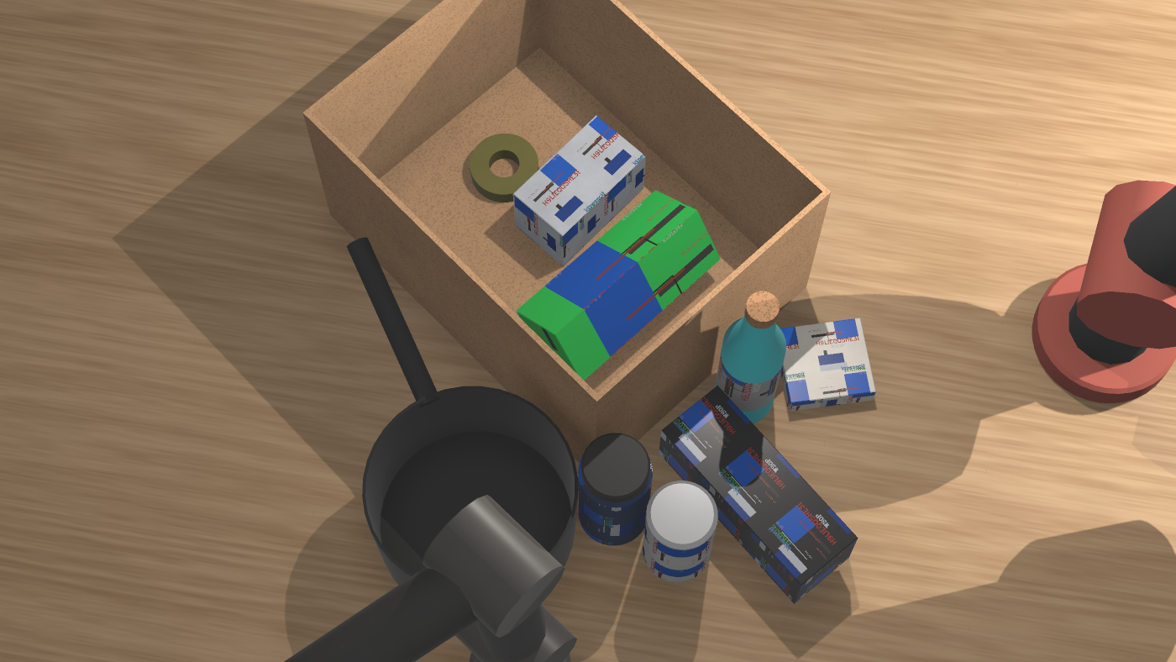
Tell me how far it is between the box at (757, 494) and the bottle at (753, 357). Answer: 0.14 metres
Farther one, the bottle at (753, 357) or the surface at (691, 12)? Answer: the surface at (691, 12)
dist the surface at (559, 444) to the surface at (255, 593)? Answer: 0.33 metres
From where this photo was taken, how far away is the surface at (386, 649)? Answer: 1.48 metres
